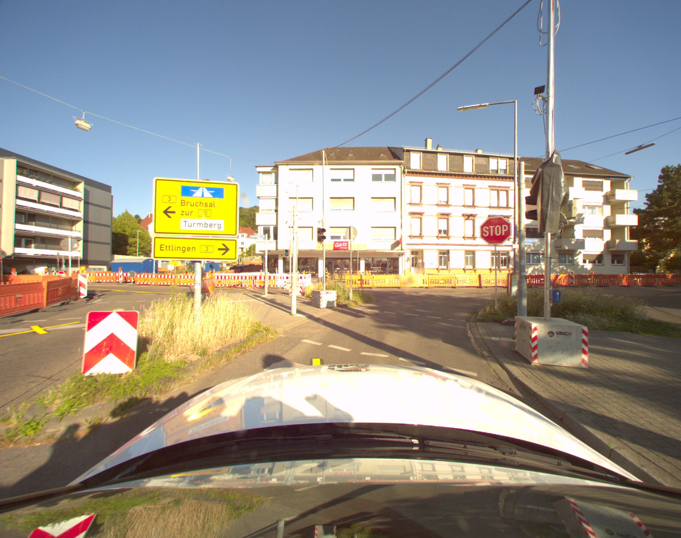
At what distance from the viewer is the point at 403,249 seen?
84.3 feet

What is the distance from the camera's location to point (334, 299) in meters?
9.77

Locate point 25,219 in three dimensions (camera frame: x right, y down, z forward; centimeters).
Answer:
(-3795, -566, 3029)

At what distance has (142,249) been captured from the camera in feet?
181

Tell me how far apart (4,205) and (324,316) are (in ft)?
142

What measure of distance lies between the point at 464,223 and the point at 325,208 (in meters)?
21.4

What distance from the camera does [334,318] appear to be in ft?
24.9

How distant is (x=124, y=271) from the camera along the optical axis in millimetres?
27007

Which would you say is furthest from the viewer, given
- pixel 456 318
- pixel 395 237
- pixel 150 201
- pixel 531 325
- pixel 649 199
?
pixel 649 199

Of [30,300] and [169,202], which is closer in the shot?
[169,202]

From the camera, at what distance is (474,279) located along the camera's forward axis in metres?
20.2

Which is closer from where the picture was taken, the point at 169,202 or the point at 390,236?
the point at 169,202

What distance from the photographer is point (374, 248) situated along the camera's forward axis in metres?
25.7

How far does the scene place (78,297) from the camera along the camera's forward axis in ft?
39.2

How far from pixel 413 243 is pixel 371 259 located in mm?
6100

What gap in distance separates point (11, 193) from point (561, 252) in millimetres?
61297

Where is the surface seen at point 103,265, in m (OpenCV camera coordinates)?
(-37.41, -0.24, 39.49)

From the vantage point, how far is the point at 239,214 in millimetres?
5913

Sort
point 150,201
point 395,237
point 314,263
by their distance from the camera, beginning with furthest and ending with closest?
1. point 314,263
2. point 395,237
3. point 150,201

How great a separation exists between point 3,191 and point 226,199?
139 feet

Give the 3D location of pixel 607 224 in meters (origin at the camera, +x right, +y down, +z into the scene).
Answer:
(29.68, -4.83, 28.90)

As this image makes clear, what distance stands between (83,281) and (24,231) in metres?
29.9

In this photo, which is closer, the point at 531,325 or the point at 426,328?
the point at 531,325
